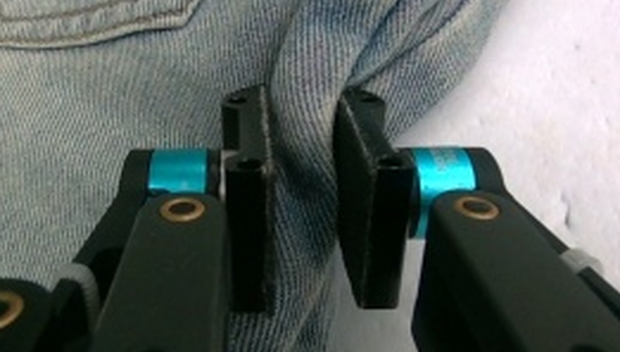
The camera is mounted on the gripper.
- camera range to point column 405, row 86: 10.3 centimetres
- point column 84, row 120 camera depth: 11.0 centimetres
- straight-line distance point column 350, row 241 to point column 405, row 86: 3.5 centimetres
